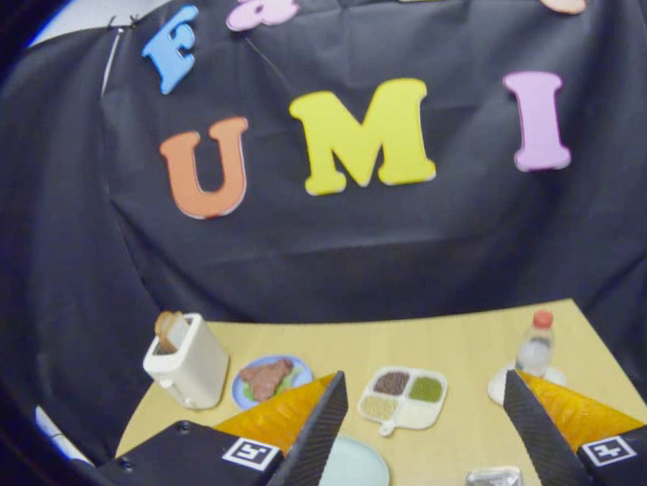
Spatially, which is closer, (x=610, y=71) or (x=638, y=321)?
(x=610, y=71)

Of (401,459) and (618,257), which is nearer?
(401,459)

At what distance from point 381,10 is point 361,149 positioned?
0.448 m

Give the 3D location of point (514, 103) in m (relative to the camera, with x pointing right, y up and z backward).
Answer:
(0.436, 0.404, -0.592)

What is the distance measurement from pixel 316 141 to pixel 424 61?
0.353 metres

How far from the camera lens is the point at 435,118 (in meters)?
0.668

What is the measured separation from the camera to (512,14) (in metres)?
0.483

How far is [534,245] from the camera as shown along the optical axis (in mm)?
719

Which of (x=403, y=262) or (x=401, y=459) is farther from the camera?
(x=403, y=262)

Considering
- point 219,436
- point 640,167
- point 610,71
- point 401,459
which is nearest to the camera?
point 219,436

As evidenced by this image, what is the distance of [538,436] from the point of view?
2.90 inches

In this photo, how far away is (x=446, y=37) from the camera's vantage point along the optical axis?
1.885ft

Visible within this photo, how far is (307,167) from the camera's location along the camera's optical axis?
2.583ft

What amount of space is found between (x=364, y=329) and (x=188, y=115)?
34.12 inches

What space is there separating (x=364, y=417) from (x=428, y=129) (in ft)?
2.408

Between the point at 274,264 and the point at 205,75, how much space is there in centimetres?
68.5

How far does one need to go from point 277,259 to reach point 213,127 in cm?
47.2

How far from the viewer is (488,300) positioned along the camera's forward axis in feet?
2.674

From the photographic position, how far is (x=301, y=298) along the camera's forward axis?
3.083 feet

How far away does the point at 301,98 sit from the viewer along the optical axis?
724 millimetres

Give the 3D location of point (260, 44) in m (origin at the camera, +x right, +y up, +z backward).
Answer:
(-0.238, 0.604, -0.688)

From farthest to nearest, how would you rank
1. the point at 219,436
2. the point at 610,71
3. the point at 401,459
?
the point at 610,71 > the point at 401,459 > the point at 219,436

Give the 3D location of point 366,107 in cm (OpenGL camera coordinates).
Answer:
(8.3, 37.6, -69.9)
